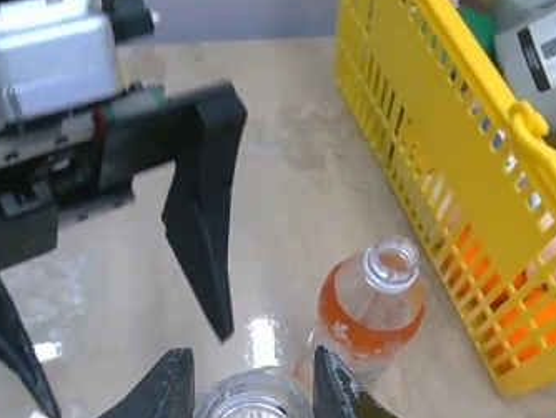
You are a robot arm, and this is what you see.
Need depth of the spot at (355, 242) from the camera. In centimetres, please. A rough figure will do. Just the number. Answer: 62
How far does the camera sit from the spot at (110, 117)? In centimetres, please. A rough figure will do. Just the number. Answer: 25
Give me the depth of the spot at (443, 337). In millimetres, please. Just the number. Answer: 573
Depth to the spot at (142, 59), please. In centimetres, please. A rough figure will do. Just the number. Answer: 72
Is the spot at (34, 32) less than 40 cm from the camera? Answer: Yes.
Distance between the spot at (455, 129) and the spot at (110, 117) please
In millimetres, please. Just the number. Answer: 310
